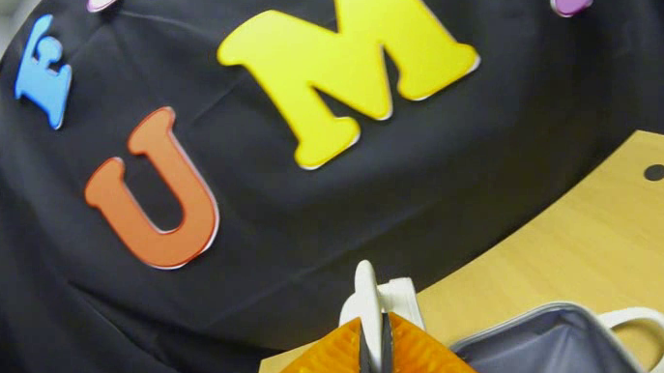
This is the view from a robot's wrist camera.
Of the two, the spot at pixel (338, 165) and the spot at pixel (330, 371), which one is farther back?
spot at pixel (338, 165)
Of the two, the spot at pixel (202, 352) and the table at (612, 239), which one is farther back?
spot at pixel (202, 352)
Of the two, the spot at pixel (172, 292) and the spot at pixel (507, 257), which one is farther back?
spot at pixel (172, 292)
200 mm: is the spot at pixel (394, 190) farther than that from the camera?
Yes.
